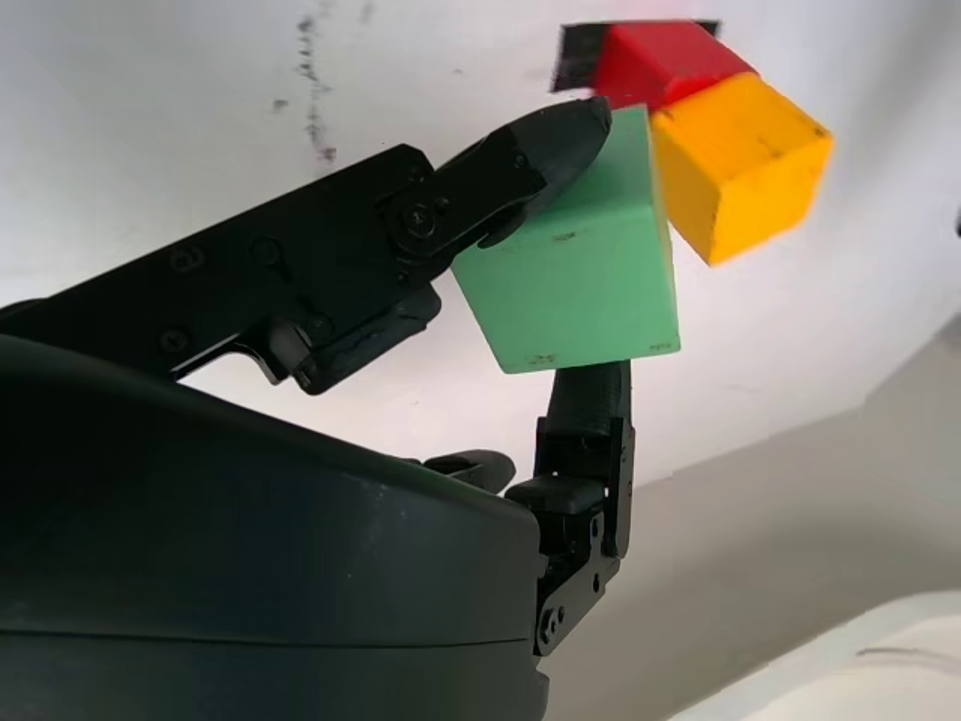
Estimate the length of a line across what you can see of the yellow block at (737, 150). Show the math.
Actual size ≈ 6.3 cm
Opposite edges: (708, 89), (776, 232)
Size in the image = √((776 − 708)² + (232 − 89)²) = 158 px
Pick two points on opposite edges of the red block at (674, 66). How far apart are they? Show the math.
Actual size ≈ 6.3 cm
Opposite edges: (598, 66), (750, 66)
Size in the image = 750 − 598 = 152 px
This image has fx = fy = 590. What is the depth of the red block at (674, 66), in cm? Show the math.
Depth = focal length × actual size / size in the image = 590 × 6.3 / 152 = 24.5 cm
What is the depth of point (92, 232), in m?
0.236
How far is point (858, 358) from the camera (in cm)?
73.6
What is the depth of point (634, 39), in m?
0.242
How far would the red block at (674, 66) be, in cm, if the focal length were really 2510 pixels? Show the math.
Depth = focal length × actual size / size in the image = 2510 × 6.3 / 152 = 104.0 cm
